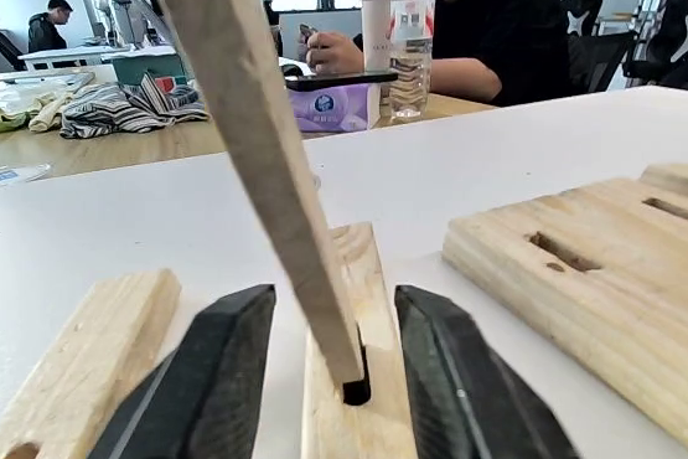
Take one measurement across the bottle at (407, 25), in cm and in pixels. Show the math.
True span ≈ 6.1 cm
Edge pixels: (391, 25), (433, 27)
Span in pixels = sqrt((433 - 391)^2 + (27 - 25)^2) = 42 px
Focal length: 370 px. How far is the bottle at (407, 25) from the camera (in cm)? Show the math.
Depth = focal length * true span / span in pixels = 370 * 6.1 / 42 = 53.7 cm
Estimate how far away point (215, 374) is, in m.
0.06
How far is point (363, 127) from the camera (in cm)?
54.3
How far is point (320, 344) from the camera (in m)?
0.09
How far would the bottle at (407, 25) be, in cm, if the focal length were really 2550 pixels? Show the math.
Depth = focal length * true span / span in pixels = 2550 * 6.1 / 42 = 370.4 cm
